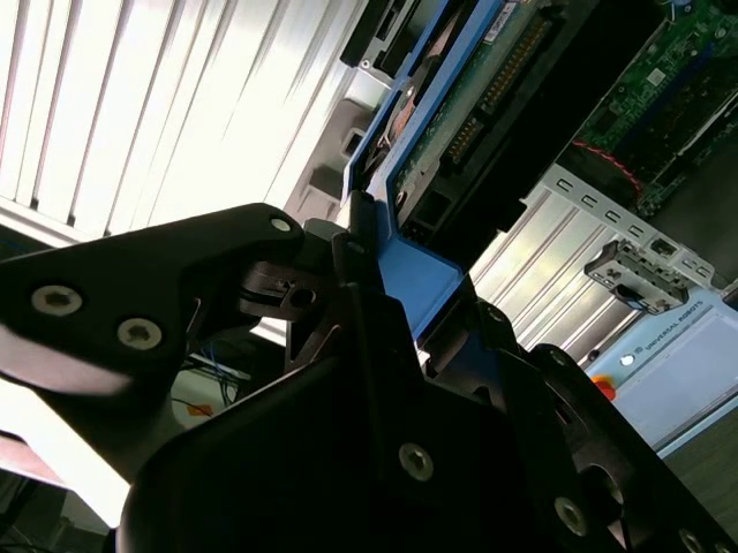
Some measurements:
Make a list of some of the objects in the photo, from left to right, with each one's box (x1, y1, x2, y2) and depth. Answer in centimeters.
green circuit board: [396, 0, 550, 194], 12.0 cm
green circuit board: [580, 0, 738, 152], 39.0 cm
green circuit board: [639, 109, 738, 217], 46.6 cm

